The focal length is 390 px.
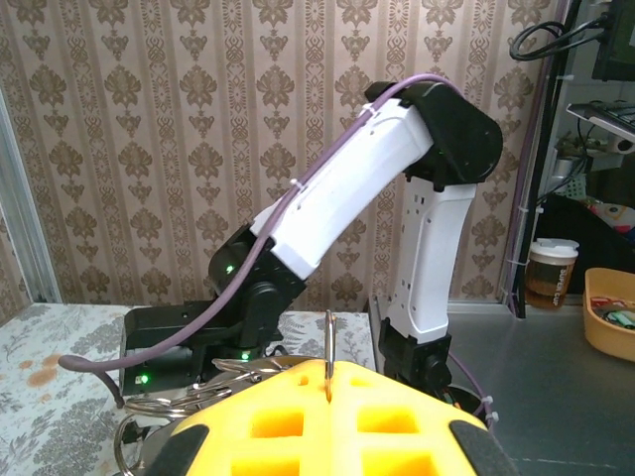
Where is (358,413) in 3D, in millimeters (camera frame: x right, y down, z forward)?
(7, 32, 70)

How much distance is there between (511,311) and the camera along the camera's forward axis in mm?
787

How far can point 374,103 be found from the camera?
1.209ft

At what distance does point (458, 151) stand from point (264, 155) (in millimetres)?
453

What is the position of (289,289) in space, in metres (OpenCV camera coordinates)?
(-0.028, 0.044, 0.340)

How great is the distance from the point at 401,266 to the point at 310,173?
172 mm

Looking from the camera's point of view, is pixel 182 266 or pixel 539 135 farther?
pixel 182 266

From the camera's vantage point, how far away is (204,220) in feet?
2.612

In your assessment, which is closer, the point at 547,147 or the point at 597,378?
the point at 597,378

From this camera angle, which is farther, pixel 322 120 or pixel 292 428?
pixel 322 120

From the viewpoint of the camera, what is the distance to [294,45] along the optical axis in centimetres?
66.4

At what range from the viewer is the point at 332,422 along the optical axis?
2.54 inches

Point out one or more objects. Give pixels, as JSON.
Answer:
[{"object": "keyring", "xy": [327, 332]}]

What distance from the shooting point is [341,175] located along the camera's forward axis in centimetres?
34.2

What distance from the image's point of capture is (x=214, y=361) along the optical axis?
1.097ft

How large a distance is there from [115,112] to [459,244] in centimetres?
72.2

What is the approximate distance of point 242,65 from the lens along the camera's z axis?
0.680 metres

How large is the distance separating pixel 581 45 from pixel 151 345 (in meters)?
0.725
